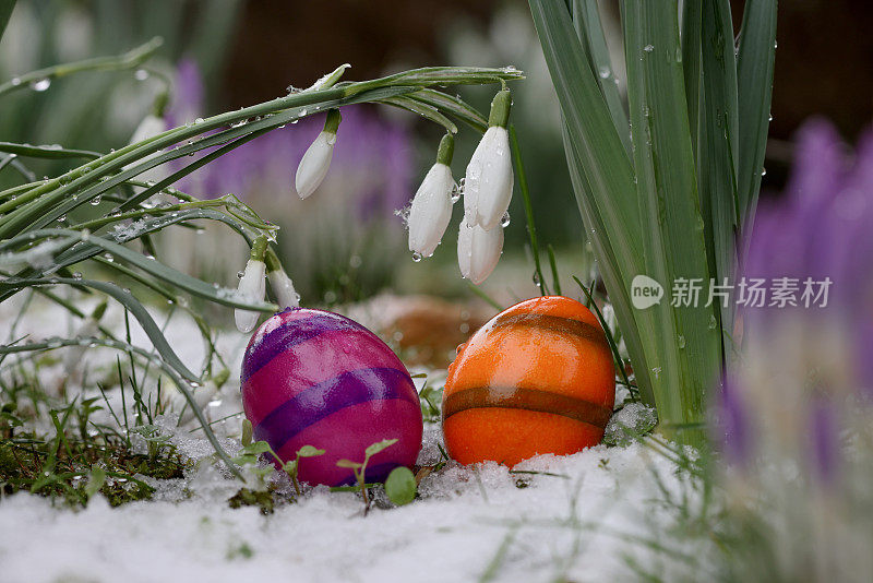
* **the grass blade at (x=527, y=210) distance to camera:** 358 millimetres
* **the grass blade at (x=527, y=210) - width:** 2 millimetres
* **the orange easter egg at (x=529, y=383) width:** 40 millimetres
